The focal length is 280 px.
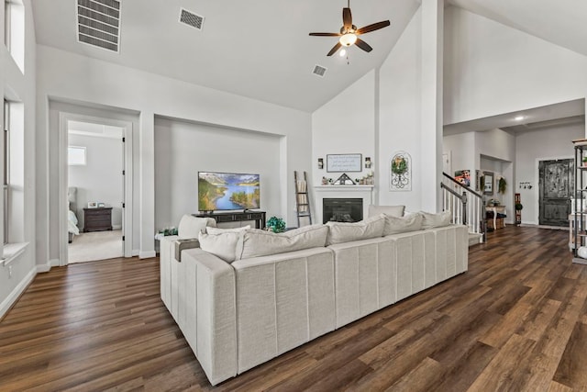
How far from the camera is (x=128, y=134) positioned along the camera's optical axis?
499cm

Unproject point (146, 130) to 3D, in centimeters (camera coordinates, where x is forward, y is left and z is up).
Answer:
(489, 259, 114)

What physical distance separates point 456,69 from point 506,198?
563 cm

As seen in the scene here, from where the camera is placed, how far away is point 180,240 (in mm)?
2314

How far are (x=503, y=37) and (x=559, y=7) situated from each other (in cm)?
220

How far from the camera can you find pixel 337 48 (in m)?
4.16

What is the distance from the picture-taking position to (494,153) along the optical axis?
27.6ft

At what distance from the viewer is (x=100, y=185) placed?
337 inches

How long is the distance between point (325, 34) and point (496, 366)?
3.99 metres

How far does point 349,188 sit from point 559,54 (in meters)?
4.49

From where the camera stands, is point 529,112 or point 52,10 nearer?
point 52,10

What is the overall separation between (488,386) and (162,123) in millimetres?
5809

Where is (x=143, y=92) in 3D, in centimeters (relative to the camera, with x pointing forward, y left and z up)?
(484, 261, 180)

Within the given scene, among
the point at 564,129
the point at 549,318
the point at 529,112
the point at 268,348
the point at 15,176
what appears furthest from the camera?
the point at 564,129

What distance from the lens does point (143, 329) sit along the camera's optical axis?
2.35 m

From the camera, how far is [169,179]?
215 inches

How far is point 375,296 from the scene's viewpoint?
256 centimetres

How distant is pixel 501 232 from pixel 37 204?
9943mm

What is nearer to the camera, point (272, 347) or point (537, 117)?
point (272, 347)

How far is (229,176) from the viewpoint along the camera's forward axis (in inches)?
236

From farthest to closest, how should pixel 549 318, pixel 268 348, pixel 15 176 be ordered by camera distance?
pixel 15 176 → pixel 549 318 → pixel 268 348

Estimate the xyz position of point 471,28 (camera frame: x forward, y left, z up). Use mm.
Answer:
(6031, -3862, 3634)
